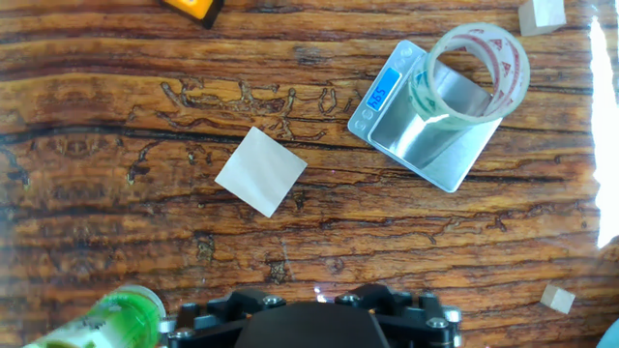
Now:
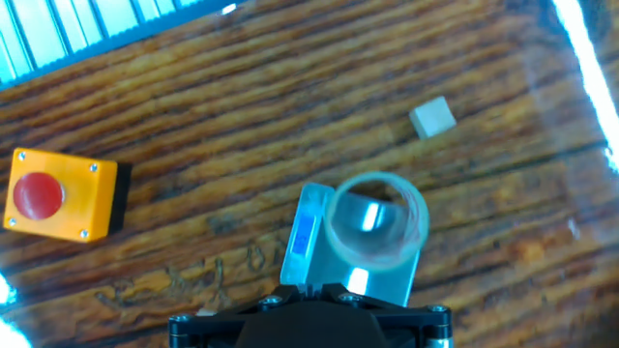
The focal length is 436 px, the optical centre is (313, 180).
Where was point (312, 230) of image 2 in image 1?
[394, 87]
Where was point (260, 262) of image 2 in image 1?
[331, 106]
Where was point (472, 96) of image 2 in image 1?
[579, 11]
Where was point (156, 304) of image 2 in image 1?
[218, 113]
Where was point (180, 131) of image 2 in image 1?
out of view
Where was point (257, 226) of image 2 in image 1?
[340, 70]
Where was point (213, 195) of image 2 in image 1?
[307, 25]
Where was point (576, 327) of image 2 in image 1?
[605, 260]
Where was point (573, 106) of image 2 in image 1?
out of view
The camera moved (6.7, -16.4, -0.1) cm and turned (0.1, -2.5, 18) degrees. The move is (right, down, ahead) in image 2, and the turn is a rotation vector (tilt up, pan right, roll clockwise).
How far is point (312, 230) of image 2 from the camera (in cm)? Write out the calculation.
In image 1: (394, 87)
Lens distortion: small
Corrected for the turn = (394, 87) rotated by (-0.1, 2.5, -18) degrees = (381, 63)
Shift in y = 63 - 230 = -167 px
Pixels from centre = 63 - 180 = -117 px
Depth = (focal length · move down - pixels from centre · move ahead) / shift = (436 · (-16.4) - (-117) · (-0.1)) / (-167) = (-7150.4 - 11.7) / (-167) = -7162.1 / (-167) = 42.9 cm
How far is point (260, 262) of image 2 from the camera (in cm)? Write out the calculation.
In image 1: (331, 106)
Lens distortion: small
Corrected for the turn = (331, 106) rotated by (-0.1, 2.5, -18) degrees = (326, 102)
Shift in y = 102 - 262 = -160 px
Pixels from centre = 102 - 180 = -78 px
Depth = (focal length · move down - pixels from centre · move ahead) / shift = (436 · (-16.4) - (-78) · (-0.1)) / (-160) = (-7150.4 - 7.8) / (-160) = -7158.2 / (-160) = 44.7 cm
